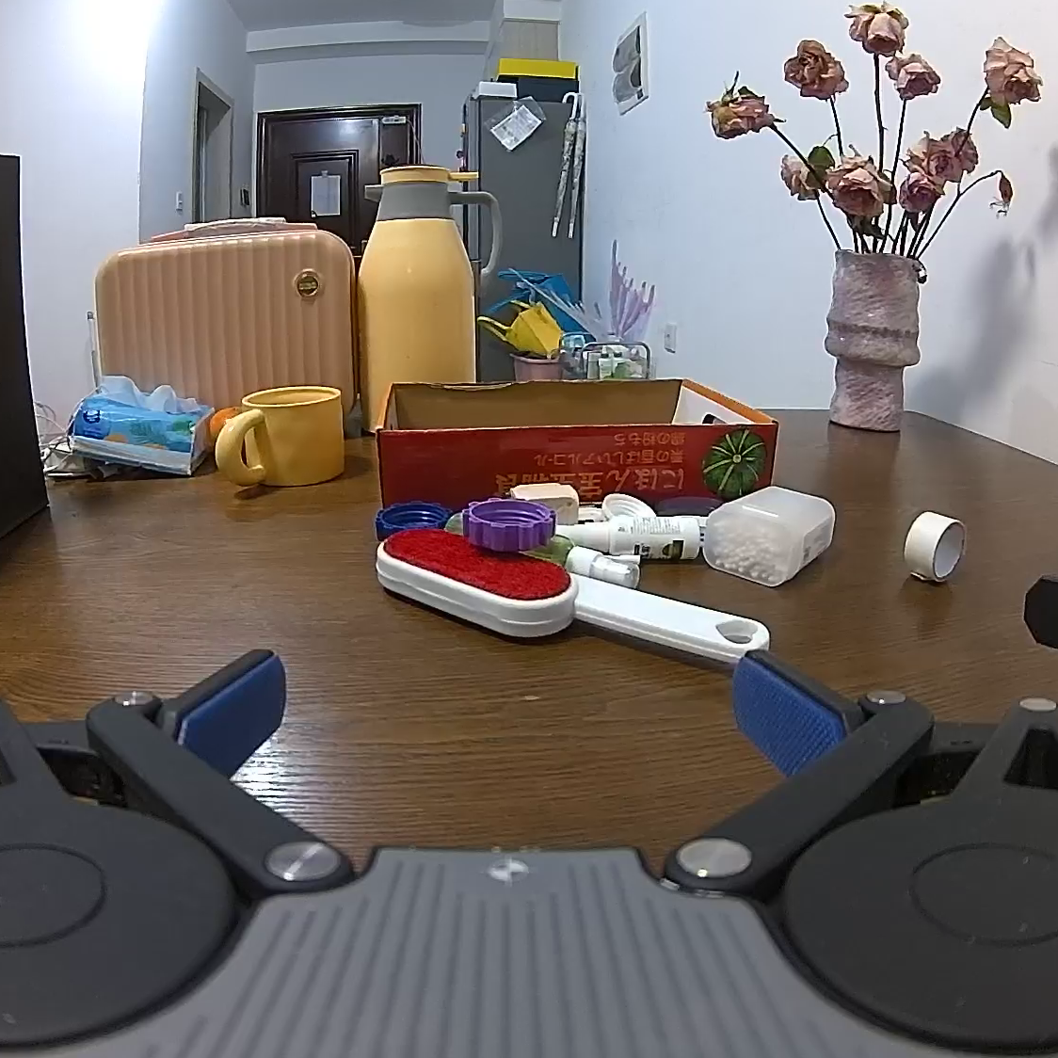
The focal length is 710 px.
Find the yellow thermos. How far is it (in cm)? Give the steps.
Position in the image: (419, 296)
Endpoints: (358, 293), (477, 304)
Apparent size = sqrt((477 - 358)^2 + (304 - 293)^2) = 120 px
True size ≈ 13.9 cm
Depth = focal length * true size / apparent size = 710 * 13.9 / 120 = 82.2 cm
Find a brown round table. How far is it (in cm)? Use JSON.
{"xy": [136, 590], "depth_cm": 41.3}
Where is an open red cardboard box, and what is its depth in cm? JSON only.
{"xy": [574, 447], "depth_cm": 54.0}
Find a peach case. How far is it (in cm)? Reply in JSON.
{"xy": [223, 325], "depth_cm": 72.3}
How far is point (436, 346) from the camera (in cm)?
78.3
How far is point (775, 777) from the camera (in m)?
0.26
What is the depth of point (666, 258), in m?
2.22
